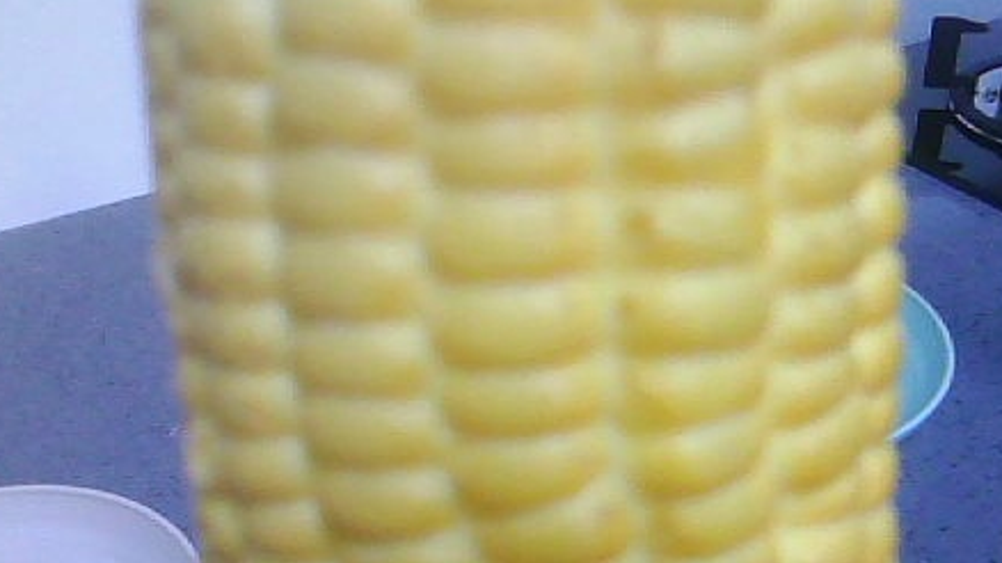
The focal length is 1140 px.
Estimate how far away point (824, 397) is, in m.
0.070
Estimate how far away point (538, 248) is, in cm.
6.1
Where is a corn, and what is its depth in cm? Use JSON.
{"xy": [531, 218], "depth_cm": 6.0}
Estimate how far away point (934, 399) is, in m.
0.603
